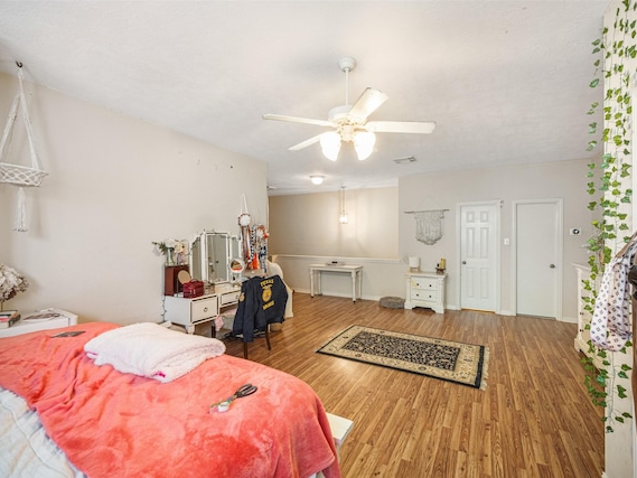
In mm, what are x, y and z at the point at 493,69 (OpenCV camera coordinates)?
(1210, -1168, 1869)

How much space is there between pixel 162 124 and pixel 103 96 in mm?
576

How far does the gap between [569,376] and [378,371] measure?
1740mm

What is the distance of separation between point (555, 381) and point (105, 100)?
4.60 m

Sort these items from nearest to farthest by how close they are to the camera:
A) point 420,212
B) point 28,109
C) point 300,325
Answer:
point 28,109, point 300,325, point 420,212

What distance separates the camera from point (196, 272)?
3.22m

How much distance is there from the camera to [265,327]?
3035 millimetres

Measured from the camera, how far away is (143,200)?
276 centimetres

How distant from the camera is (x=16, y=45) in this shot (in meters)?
1.73

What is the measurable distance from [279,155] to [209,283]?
1.90 m

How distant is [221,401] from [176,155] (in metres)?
2.73

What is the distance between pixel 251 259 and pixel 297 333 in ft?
3.92

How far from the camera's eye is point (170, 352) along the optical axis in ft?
4.22

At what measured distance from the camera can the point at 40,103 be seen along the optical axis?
2152 mm

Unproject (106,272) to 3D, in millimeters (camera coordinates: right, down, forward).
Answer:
(-1848, 294, 2498)

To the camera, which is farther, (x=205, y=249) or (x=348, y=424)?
(x=205, y=249)

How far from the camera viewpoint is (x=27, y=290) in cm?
205

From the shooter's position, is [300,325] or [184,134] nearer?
[184,134]

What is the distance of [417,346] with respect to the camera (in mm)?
3219

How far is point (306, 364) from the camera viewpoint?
2.88m

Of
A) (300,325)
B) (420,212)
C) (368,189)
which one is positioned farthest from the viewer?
(368,189)

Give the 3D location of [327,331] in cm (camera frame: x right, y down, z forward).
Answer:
(13, 129, 384)

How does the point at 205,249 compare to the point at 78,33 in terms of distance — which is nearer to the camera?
the point at 78,33
